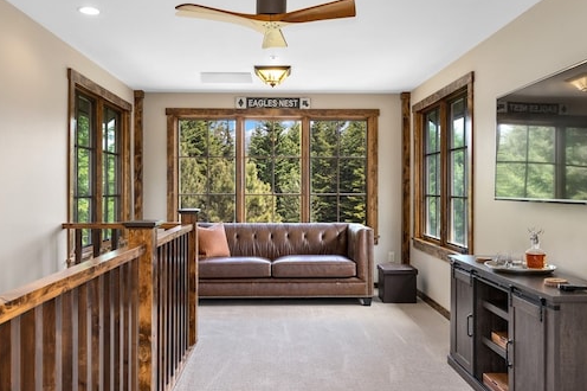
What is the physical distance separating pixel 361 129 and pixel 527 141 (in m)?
3.68

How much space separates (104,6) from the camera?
3617 millimetres

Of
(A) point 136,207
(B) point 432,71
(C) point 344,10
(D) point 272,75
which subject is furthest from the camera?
(A) point 136,207

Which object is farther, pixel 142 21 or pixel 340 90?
pixel 340 90

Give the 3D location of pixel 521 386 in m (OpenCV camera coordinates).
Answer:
(1.15, 0.97, 2.59)

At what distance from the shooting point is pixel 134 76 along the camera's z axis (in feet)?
19.0

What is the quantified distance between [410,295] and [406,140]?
1993 millimetres

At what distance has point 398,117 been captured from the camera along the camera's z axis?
22.2 feet

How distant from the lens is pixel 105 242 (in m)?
5.31

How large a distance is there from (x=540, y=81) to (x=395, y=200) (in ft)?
12.4

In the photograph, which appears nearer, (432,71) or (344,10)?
(344,10)

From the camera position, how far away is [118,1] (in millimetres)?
3526

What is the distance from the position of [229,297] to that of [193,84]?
8.32ft

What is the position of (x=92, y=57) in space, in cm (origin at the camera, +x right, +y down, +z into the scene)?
(-191, -131, 499)

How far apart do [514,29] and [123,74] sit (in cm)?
391

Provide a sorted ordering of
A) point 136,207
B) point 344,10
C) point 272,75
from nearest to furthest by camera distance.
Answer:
point 344,10
point 272,75
point 136,207

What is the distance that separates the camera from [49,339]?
56.3 inches

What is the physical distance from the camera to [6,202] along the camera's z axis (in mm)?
3509

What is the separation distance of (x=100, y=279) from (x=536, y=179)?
8.51ft

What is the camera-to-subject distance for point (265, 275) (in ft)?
18.7

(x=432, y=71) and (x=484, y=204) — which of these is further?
(x=432, y=71)

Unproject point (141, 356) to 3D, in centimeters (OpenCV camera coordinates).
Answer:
(-76, 80, 254)

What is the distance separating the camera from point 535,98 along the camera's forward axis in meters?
3.17
